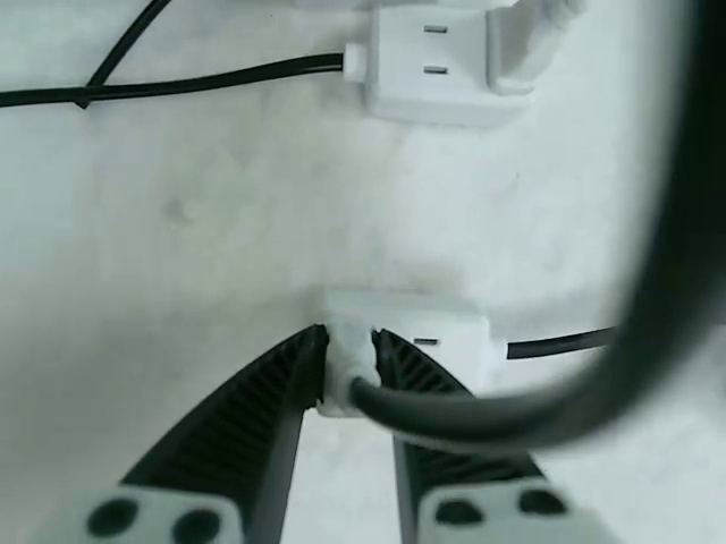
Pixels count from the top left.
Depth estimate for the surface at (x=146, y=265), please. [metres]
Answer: 0.155 metres
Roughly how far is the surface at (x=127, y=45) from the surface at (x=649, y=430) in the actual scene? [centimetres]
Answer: 19.8 centimetres
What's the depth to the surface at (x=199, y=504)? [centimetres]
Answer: 7.4 centimetres
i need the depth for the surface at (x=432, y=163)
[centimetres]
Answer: 15.6 centimetres
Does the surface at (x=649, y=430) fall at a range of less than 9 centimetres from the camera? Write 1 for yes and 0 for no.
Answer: 0
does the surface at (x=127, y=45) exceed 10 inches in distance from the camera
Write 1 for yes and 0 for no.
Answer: 0
